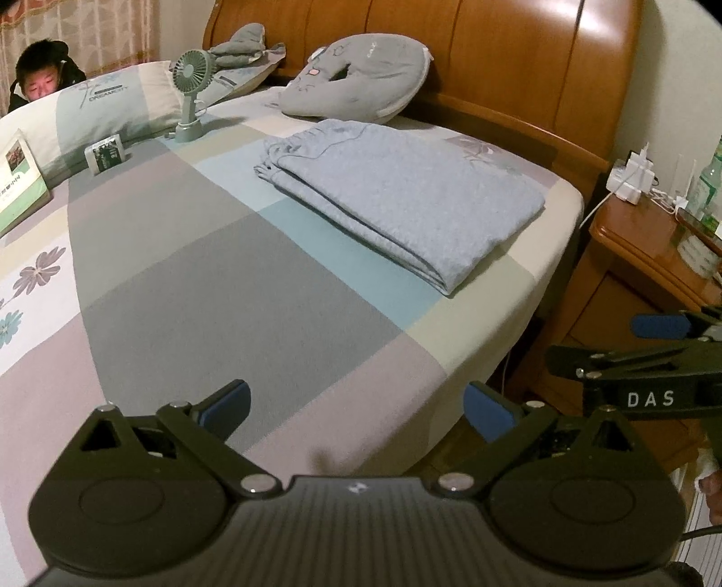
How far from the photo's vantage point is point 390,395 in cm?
24.2

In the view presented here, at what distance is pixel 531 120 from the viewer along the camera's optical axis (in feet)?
1.693

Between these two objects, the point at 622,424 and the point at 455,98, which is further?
the point at 455,98

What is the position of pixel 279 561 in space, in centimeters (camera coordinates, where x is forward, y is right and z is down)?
(3.9, -1.2, 3.9)

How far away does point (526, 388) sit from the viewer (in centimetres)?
65.9

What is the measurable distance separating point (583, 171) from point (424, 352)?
0.518 meters

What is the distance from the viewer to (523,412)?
0.300 ft

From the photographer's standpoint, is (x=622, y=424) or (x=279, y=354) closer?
(x=622, y=424)

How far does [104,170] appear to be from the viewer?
1.703 feet

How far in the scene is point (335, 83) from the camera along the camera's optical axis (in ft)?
1.962

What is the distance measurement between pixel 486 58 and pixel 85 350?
79.3 cm

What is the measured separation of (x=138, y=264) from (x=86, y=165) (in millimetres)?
526

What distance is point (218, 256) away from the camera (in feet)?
1.104

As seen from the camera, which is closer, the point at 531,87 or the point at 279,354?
the point at 279,354

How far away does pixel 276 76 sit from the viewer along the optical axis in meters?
0.931

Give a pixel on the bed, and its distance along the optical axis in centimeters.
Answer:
(190,289), 30.2 centimeters

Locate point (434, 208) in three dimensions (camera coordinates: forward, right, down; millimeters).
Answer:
(364, 87, -109)

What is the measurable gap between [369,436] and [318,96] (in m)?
0.657
